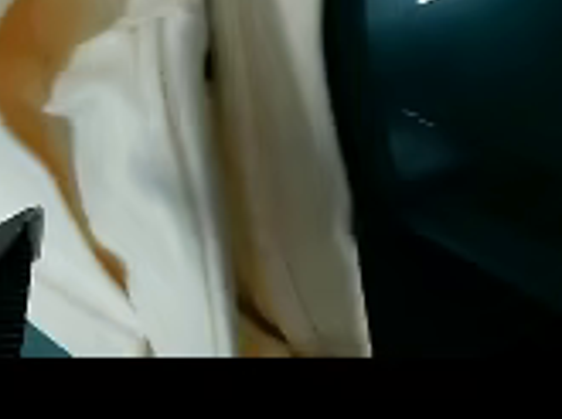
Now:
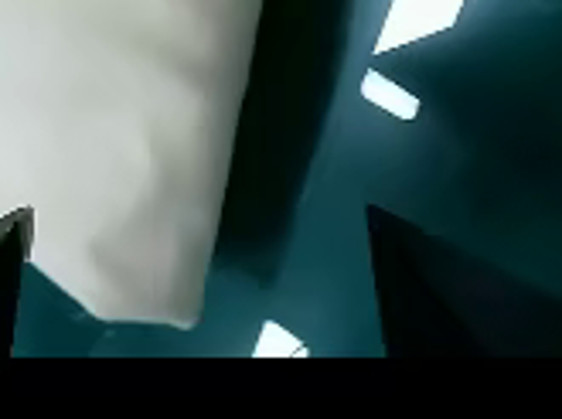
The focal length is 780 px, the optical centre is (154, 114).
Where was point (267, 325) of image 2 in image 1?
out of view
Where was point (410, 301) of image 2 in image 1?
on the gripper
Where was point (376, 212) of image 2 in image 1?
on the gripper
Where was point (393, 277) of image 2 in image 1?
on the gripper
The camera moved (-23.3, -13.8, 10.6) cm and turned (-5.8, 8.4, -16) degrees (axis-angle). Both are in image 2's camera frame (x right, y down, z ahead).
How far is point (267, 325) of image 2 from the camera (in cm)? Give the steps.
In image 1: out of view, so can't triangulate
Depth ≈ 20.6 cm
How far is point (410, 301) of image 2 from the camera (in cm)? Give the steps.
In image 1: it moves with the camera, so can't triangulate
Depth ≈ 14.0 cm
